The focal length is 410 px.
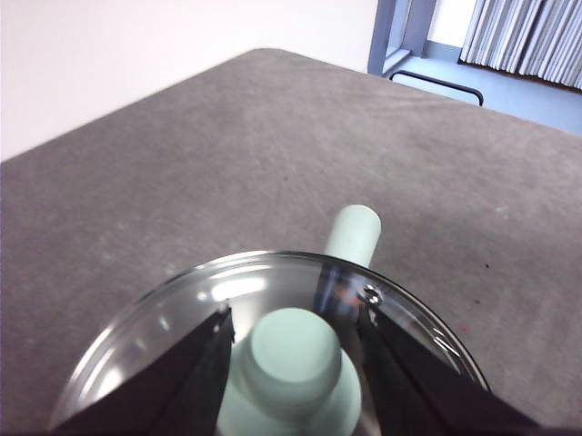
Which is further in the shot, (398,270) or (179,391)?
(398,270)

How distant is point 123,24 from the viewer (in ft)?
1.845

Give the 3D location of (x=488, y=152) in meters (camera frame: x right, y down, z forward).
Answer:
(0.268, -0.093, 0.583)

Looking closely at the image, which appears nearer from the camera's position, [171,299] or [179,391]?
[179,391]

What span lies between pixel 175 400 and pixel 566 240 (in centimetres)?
49.1

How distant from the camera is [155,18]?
602mm

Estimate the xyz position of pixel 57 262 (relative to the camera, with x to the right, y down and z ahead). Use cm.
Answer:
(-22.1, 4.1, 38.2)

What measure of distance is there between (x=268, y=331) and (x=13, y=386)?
0.889 ft

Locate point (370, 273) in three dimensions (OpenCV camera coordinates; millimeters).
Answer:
(33, 26, 190)

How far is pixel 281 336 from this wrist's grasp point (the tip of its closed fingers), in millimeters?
9

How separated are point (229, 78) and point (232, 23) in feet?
0.378

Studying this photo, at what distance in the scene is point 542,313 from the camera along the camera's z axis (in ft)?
1.236

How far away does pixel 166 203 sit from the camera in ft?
1.490

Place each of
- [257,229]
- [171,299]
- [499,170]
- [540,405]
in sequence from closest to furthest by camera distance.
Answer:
[171,299] < [540,405] < [257,229] < [499,170]

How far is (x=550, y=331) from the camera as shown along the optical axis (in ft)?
1.190

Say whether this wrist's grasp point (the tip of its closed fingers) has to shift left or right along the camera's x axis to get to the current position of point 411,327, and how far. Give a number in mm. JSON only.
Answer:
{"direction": "right", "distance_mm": 47}

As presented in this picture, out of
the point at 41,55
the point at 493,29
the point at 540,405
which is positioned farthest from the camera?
the point at 493,29

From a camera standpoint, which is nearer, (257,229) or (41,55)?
(257,229)

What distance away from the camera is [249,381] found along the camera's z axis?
4.76 inches

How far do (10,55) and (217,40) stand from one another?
0.350 metres

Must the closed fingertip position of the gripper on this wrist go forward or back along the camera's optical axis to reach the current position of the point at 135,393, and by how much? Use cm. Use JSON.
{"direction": "back", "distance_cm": 4.6}

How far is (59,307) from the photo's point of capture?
0.347 meters

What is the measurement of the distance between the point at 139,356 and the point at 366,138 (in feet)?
1.590

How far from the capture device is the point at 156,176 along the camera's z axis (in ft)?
1.606

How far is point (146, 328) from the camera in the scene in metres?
0.171

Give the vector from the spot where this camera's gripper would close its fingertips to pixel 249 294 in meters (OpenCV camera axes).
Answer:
(-0.023, 0.005, 0.065)

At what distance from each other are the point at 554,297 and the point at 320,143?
331mm
